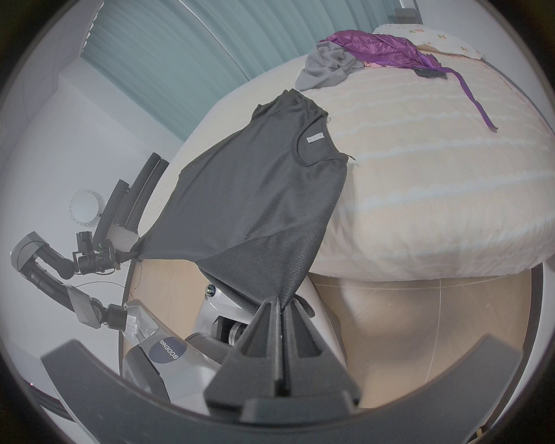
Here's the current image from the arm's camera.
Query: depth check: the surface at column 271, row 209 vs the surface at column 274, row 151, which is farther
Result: the surface at column 274, row 151
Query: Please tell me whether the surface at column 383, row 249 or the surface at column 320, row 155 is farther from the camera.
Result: the surface at column 320, row 155
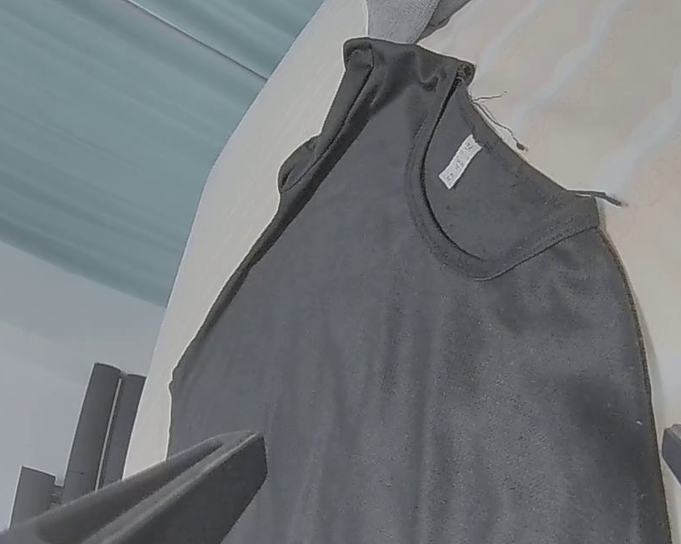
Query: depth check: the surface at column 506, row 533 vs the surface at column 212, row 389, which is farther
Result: the surface at column 212, row 389
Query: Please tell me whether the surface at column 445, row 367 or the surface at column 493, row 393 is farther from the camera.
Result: the surface at column 445, row 367
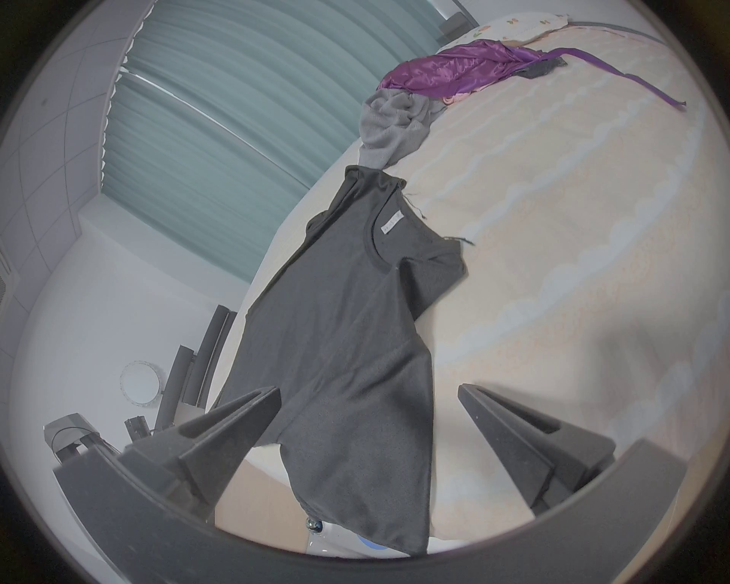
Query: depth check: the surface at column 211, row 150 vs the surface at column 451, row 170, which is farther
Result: the surface at column 211, row 150
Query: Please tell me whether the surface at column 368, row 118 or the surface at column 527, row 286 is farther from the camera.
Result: the surface at column 368, row 118
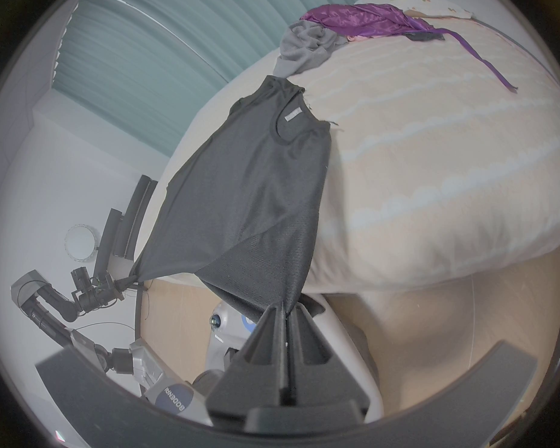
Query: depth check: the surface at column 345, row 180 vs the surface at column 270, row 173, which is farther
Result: the surface at column 270, row 173
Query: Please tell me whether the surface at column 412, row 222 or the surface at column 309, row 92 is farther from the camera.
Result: the surface at column 309, row 92
